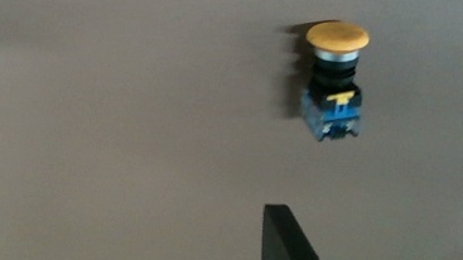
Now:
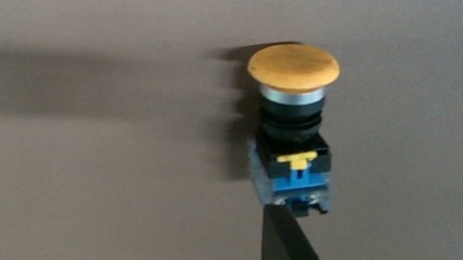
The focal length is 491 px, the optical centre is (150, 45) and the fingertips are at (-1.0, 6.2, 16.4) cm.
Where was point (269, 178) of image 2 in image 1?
[320, 112]
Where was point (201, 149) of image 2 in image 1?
[267, 96]
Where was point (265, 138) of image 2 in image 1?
[317, 84]
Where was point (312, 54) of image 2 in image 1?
[350, 28]
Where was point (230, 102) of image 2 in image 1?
[290, 63]
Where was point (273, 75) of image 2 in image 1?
[325, 41]
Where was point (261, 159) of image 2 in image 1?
[313, 99]
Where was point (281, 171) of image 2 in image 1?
[329, 106]
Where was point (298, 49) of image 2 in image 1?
[340, 25]
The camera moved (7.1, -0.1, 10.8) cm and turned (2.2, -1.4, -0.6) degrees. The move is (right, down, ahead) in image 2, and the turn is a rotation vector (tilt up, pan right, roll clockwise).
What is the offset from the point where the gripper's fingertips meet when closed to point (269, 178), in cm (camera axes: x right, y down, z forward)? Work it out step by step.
Same point in image 1: (320, 112)
Lens distortion: small
Without the rotation = (320, 112) rotated by (-2.2, 1.4, 0.6) degrees = (334, 134)
Disparity in x = 334 - 269 = 65 px
Pixels from centre = 334 - 150 = 184 px
Depth = (focal length * move right - pixels from centre * move ahead) / disparity = (491 * 7.1 - 184 * 10.8) / 65 = (3486.1 - 1987.2) / 65 = 1498.9 / 65 = 23.1 cm
Right of the camera = (x - centre x) * depth / focal length = (269 - 150) * 23.1 / 491 = 5.6 cm
Down from the camera = (y - centre y) * depth / focal length = (178 - 45) * 23.1 / 491 = 6.3 cm
Offset = (right, down, depth) - fingertips = (5.6, 6.3, 23.1) - (-1.0, 6.2, 16.4) = (6.6, 0.1, 6.7) cm
If I closed now, would that point be between the fingertips? no
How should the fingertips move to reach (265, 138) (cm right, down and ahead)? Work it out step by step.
Same point in image 1: (317, 84)
Lens distortion: small
Without the rotation = (317, 84) rotated by (-2.2, 1.4, 0.6) degrees = (331, 105)
Disparity in x = 331 - 265 = 66 px
Pixels from centre = 331 - 150 = 181 px
Depth = (focal length * move right - pixels from centre * move ahead) / disparity = (491 * 7.1 - 181 * 10.8) / 66 = (3486.1 - 1954.8) / 66 = 1531.3 / 66 = 23.2 cm
Right of the camera = (x - centre x) * depth / focal length = (265 - 150) * 23.2 / 491 = 5.4 cm
Down from the camera = (y - centre y) * depth / focal length = (138 - 45) * 23.2 / 491 = 4.4 cm
Offset = (right, down, depth) - fingertips = (5.4, 4.4, 23.2) - (-1.0, 6.2, 16.4) = (6.4, -1.8, 6.8) cm
If I closed now, would that point be between the fingertips? no
